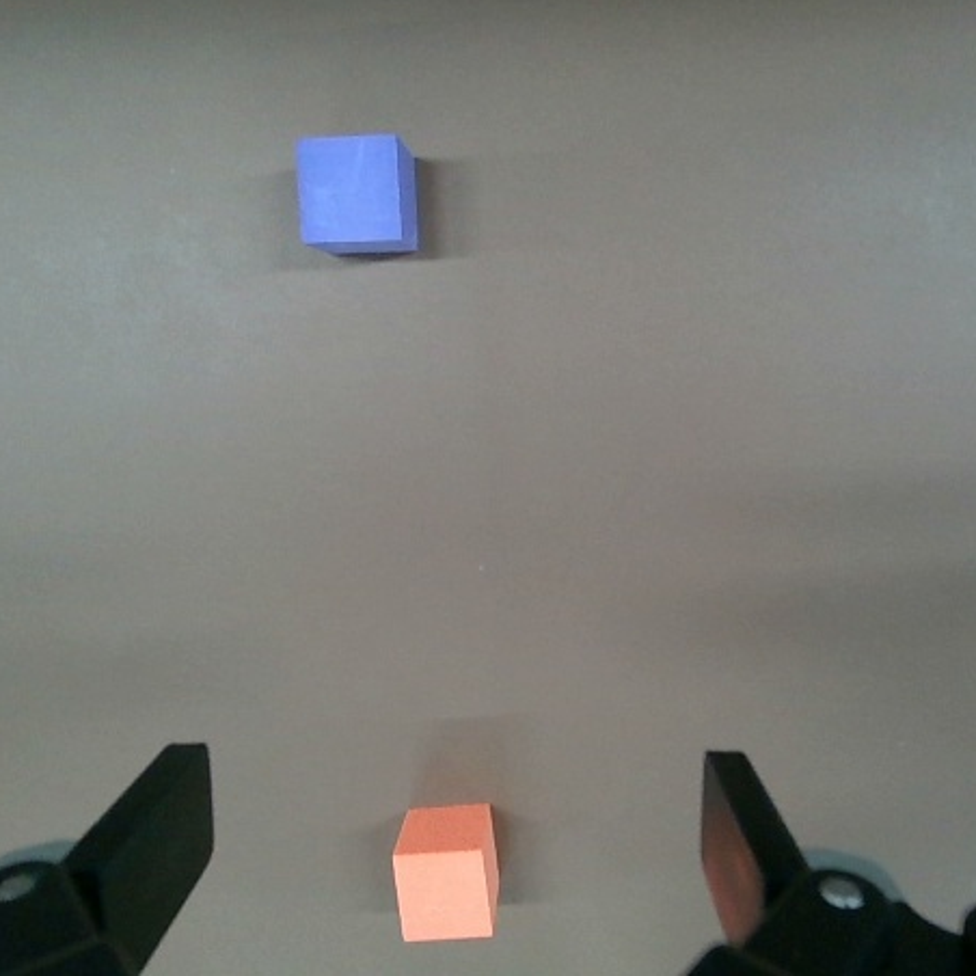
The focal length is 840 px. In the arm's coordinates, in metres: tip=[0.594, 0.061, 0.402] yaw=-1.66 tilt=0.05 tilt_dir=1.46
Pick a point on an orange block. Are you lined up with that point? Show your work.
Orange block: pixel (445, 871)
Spot straight below the gripper: (527, 481)
Error right in the picture ~ -0.054 m
Error up in the picture ~ -0.250 m
Picture right, in the arm's axes = (cos(yaw), sin(yaw)) = (cos(-1.66), sin(-1.66)) = (-0.089, -0.996)
Picture up, in the arm's axes = (-sin(yaw), cos(yaw)) = (0.996, -0.089)
Move = error right * picture right + error up * picture up = -0.054 * (-0.089, -0.996) + (-0.250) * (0.996, -0.089) = (-0.244, 0.076) m
New position = tip + move = (0.594, 0.061) + (-0.244, 0.076) = (0.350, 0.137) m
Length of the move = sqrt((-0.244)**2 + 0.076**2) = 0.256 m
Lined up (within 0.02 m)? 0.256 >= 0.02, so no
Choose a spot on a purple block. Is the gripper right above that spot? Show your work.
Purple block: pixel (355, 191)
Spot straight below the gripper: (527, 481)
Error right in the picture ~ -0.096 m
Error up in the picture ~ 0.179 m
Picture right, in the arm's axes = (cos(yaw), sin(yaw)) = (cos(-1.66), sin(-1.66)) = (-0.089, -0.996)
Picture up, in the arm's axes = (-sin(yaw), cos(yaw)) = (0.996, -0.089)
Move = error right * picture right + error up * picture up = -0.096 * (-0.089, -0.996) + 0.179 * (0.996, -0.089) = (0.187, 0.080) m
New position = tip + move = (0.594, 0.061) + (0.187, 0.080) = (0.781, 0.141) m
Length of the move = sqrt(0.187**2 + 0.080**2) = 0.203 m
Lined up (within 0.02 m)? 0.203 >= 0.02, so no
